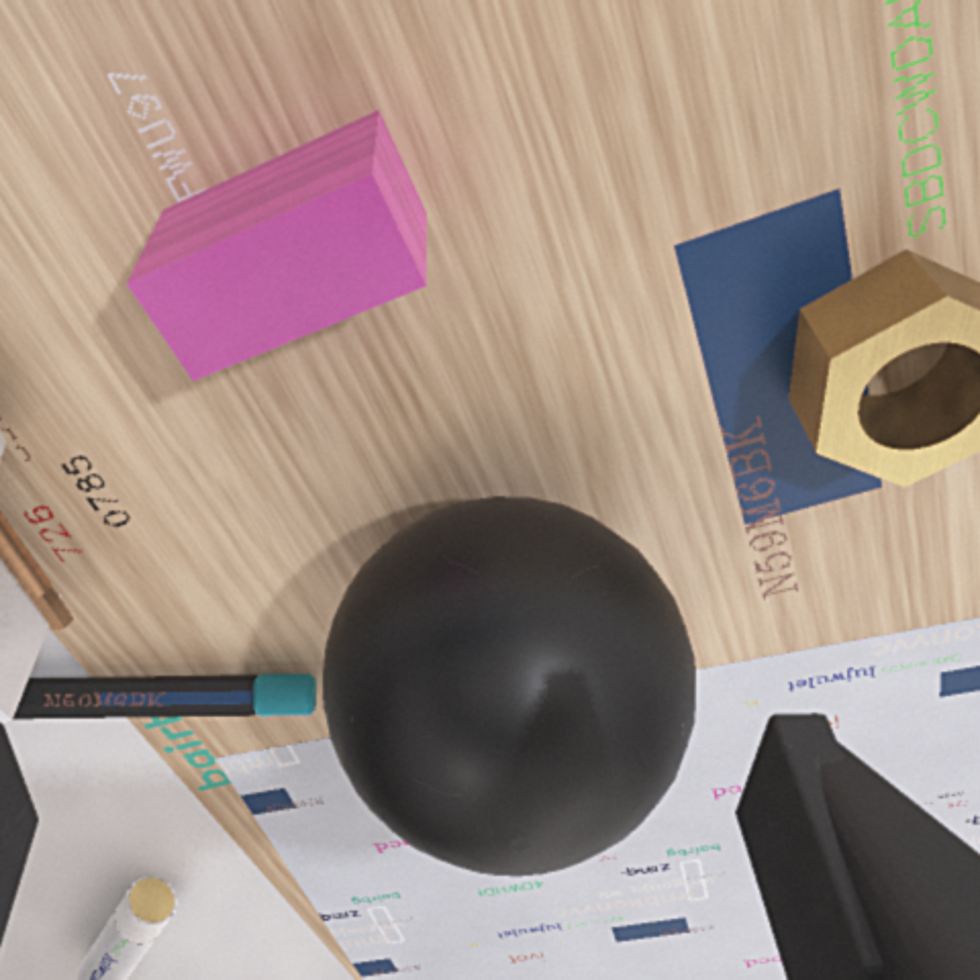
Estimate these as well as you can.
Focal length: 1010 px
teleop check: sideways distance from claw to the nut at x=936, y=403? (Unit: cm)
Right by 9.6 centimetres
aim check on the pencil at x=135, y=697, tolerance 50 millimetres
No
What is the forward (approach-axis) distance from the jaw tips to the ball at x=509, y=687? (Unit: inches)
1.2 inches
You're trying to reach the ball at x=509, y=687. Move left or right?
Right
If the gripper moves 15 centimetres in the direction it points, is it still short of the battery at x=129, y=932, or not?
No
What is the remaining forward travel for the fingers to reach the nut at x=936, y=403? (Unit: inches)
3.1 inches
